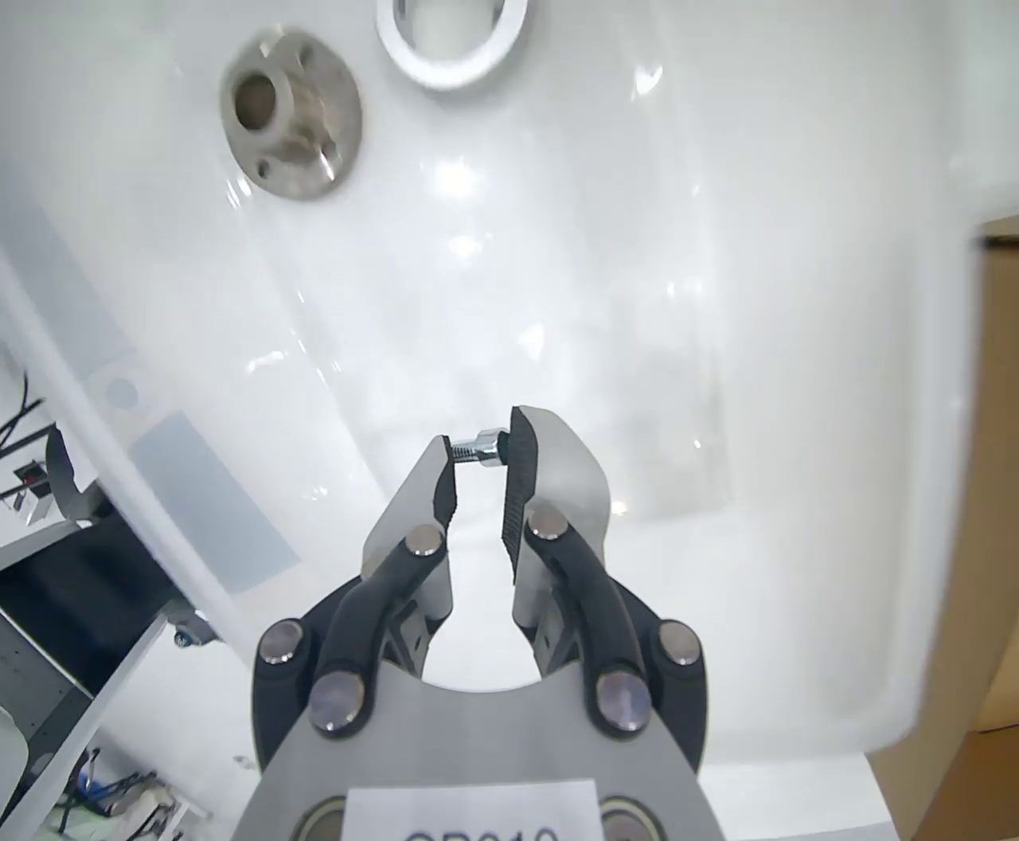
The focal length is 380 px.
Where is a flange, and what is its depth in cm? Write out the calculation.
Location: (289, 125)
Edge pixels: (271, 30), (313, 199)
Size in pixels = sqrt((313 - 271)^2 + (199 - 30)^2) = 174 px
Real size ≈ 6.6 cm
Depth = focal length * real size / size in pixels = 380 * 6.6 / 174 = 14.4 cm
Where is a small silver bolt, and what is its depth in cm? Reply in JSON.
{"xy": [482, 453], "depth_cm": 11.5}
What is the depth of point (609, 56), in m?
0.12
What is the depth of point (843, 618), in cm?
19.7
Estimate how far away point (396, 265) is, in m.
0.17
